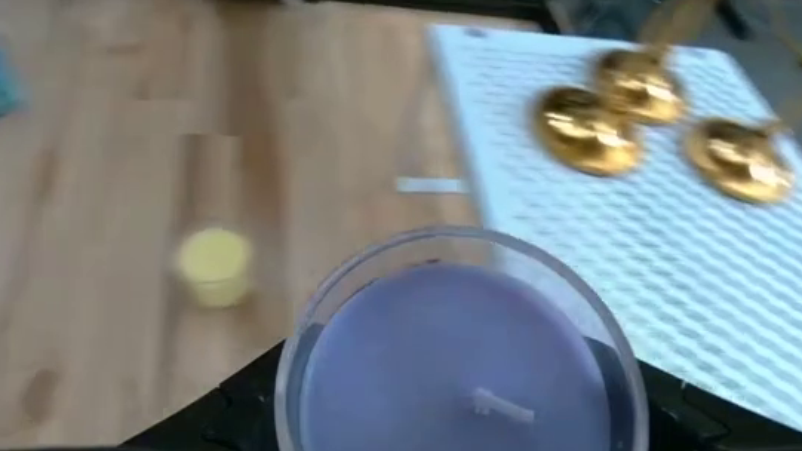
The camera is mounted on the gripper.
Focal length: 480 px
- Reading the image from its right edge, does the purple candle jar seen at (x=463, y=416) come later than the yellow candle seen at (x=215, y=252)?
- no
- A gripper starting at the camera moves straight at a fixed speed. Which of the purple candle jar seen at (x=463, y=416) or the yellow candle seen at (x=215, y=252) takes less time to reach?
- the purple candle jar
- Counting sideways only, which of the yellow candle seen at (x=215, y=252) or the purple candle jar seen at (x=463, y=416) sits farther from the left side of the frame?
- the purple candle jar
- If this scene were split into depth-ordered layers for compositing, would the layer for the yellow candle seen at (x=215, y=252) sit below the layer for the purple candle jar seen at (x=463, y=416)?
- yes
